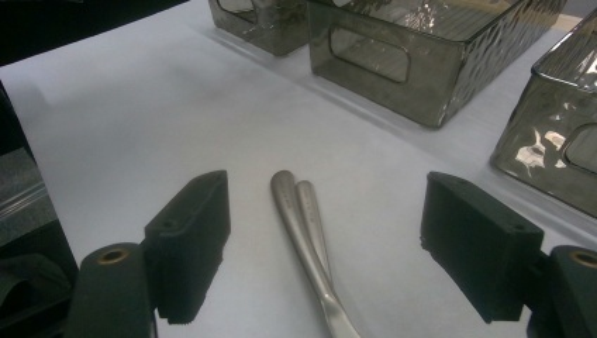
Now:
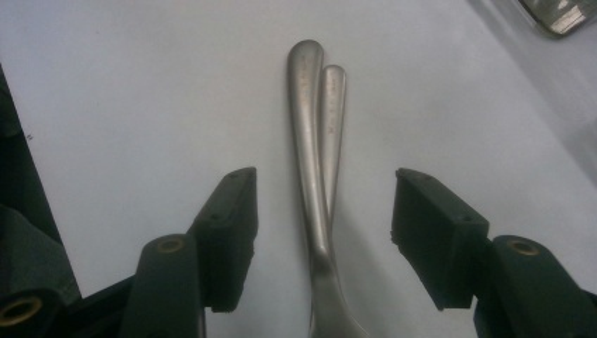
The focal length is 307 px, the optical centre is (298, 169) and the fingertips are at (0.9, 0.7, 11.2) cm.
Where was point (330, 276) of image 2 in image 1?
[339, 316]
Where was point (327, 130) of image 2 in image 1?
[309, 220]
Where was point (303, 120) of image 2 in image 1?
[290, 217]
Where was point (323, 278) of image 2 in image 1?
[334, 317]
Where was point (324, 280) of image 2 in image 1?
[335, 319]
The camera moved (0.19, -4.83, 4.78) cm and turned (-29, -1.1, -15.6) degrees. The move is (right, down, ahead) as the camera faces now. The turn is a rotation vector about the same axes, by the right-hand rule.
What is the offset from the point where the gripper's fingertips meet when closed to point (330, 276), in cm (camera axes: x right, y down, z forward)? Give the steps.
In image 1: (339, 316)
Lens distortion: small
Corrected for the turn = (339, 316) rotated by (29, 1.1, 15.6) degrees = (324, 158)
Disparity in y = 158 - 276 = -118 px
Pixels from centre = 158 - 169 = -11 px
Depth = (focal length * move down - pixels from centre * move ahead) / disparity = (307 * (-4.83) - (-11) * 4.78) / (-118) = (-1482.81 - (-52.58)) / (-118) = -1430.23 / (-118) = 12.1 cm
Right of the camera = (x - centre x) * depth / focal length = (330 - 298) * 12.1 / 307 = 1.3 cm
Down from the camera = (y - centre y) * depth / focal length = (276 - 169) * 12.1 / 307 = 4.2 cm
Offset = (right, down, depth) - fingertips = (1.3, 4.2, 12.1) - (0.9, 0.7, 11.2) = (0.4, 3.5, 0.9) cm
Between the fingers? no
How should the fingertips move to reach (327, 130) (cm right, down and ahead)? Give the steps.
In image 1: (309, 220)
Lens distortion: small
Corrected for the turn = (309, 220) rotated by (29, 1.1, 15.6) degrees = (323, 64)
Disparity in y = 64 - 130 = -66 px
Pixels from centre = 64 - 169 = -105 px
Depth = (focal length * move down - pixels from centre * move ahead) / disparity = (307 * (-4.83) - (-105) * 4.78) / (-66) = (-1482.81 - (-501.9)) / (-66) = -980.91 / (-66) = 14.9 cm
Right of the camera = (x - centre x) * depth / focal length = (327 - 298) * 14.9 / 307 = 1.4 cm
Down from the camera = (y - centre y) * depth / focal length = (130 - 169) * 14.9 / 307 = -1.9 cm
Offset = (right, down, depth) - fingertips = (1.4, -1.9, 14.9) - (0.9, 0.7, 11.2) = (0.5, -2.6, 3.7) cm
Between the fingers? no
